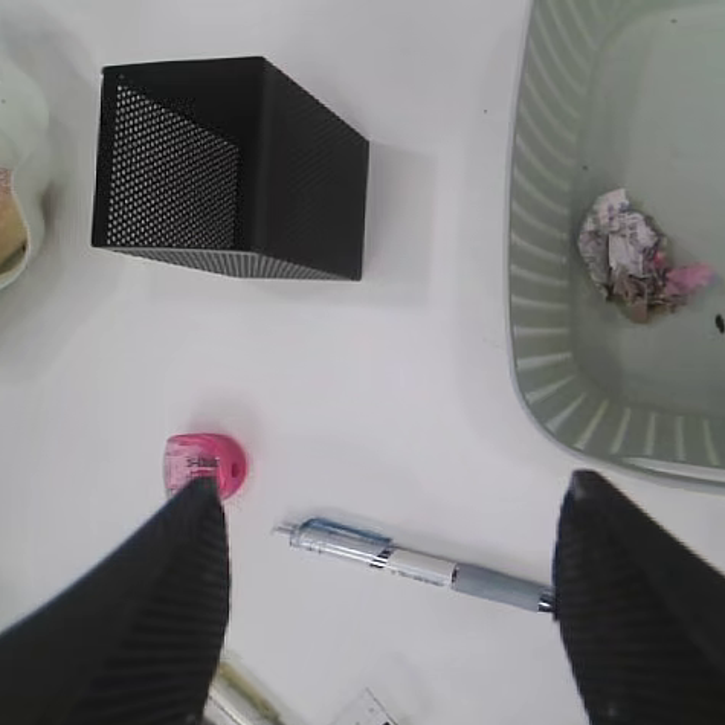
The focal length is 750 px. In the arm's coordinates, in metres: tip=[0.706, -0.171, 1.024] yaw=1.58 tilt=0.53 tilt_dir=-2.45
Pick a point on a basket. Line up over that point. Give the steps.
Basket: pixel (544, 368)
Going straight down, the gripper lands at: (522, 402)
Gap right in the image ≈ 0.003 m
Gap up in the image ≈ 0.010 m
Image right, in the arm's axes = (cos(yaw), sin(yaw)) = (cos(1.58), sin(1.58)) = (-0.009, 1.000)
Image up, in the arm's axes = (-sin(yaw), cos(yaw)) = (-1.000, -0.009)
Move = gap right × image right + gap up × image up = 0.003 × (-0.009, 1.000) + 0.010 × (-1.000, -0.009) = (-0.010, 0.003) m
Target = tip + move = (0.706, -0.171) + (-0.010, 0.003) = (0.696, -0.168) m
Length of the move = √((-0.010)² + 0.003²) = 0.010 m
Lined up to begin with (within 0.02 m)? 0.010 < 0.02, so yes
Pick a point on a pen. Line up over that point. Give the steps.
Pen: pixel (422, 567)
Going straight down, the gripper lands at: (522, 402)
Gap right in the image ≈ -0.059 m
Gap up in the image ≈ -0.087 m
Image right, in the arm's axes = (cos(yaw), sin(yaw)) = (cos(1.58), sin(1.58)) = (-0.009, 1.000)
Image up, in the arm's axes = (-sin(yaw), cos(yaw)) = (-1.000, -0.009)
Move = gap right × image right + gap up × image up = -0.059 × (-0.009, 1.000) + (-0.087) × (-1.000, -0.009) = (0.088, -0.058) m
Target = tip + move = (0.706, -0.171) + (0.088, -0.058) = (0.794, -0.229) m
Length of the move = √(0.088² + (-0.058)²) = 0.105 m
Lined up to begin with (within 0.02 m)? 0.105 ≥ 0.02, so no
